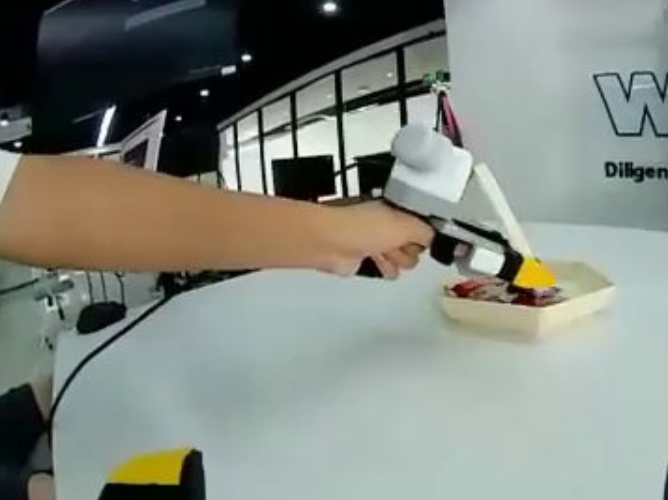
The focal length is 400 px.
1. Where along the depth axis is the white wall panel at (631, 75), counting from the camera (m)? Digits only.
1.83
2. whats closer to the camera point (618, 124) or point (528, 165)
point (618, 124)
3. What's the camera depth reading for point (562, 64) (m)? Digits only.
2.15
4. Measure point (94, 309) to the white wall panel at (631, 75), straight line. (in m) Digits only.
2.86
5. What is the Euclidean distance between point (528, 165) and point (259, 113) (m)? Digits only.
4.06
